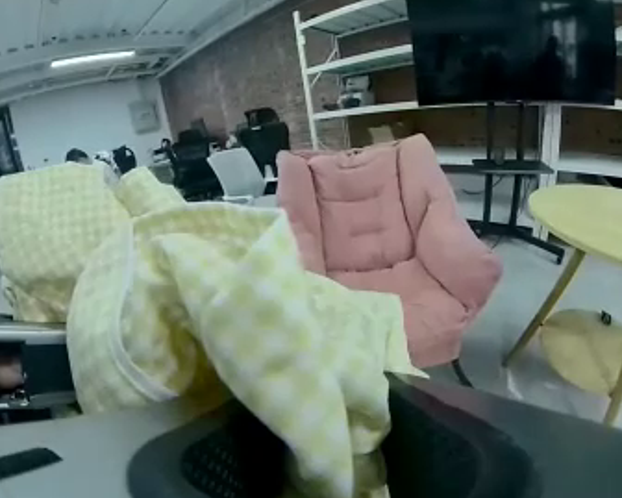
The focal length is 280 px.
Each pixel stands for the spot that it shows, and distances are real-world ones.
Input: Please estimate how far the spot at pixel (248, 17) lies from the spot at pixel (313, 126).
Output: It comes to 2.20 meters.
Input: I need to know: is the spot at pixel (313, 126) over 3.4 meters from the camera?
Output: no
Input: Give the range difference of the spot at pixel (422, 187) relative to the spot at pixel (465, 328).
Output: Roughly 0.29 meters farther from the camera.
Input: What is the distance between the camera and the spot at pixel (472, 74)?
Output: 1.30 meters or so.
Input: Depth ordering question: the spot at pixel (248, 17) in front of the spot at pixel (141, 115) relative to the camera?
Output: yes
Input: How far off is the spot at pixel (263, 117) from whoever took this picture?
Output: 2.28 meters or so.
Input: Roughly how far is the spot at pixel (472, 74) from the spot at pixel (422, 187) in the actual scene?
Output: approx 0.99 meters
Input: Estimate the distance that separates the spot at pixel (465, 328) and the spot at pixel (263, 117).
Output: approx 2.26 meters
